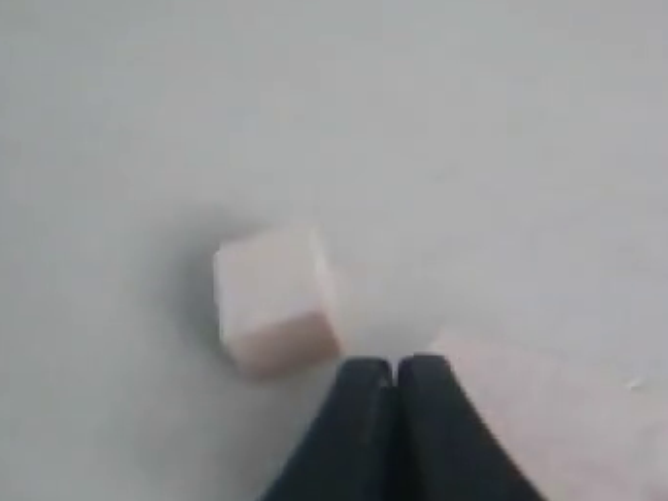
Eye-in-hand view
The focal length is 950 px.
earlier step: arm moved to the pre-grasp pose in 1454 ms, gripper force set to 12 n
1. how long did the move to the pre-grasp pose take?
it took 1454 ms.
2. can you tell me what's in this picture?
a blurry close-up of a pale surface with a small light pinkish block, a flat pale pink patch at the lower right, and dark gripper fingers at the bottom edge.
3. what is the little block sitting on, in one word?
table
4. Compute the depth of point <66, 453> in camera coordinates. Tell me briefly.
The camera is 40.1 centimeters from point <66, 453>.
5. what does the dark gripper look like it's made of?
black plastic or rubber, maybe
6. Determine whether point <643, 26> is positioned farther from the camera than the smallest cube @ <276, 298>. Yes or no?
yes
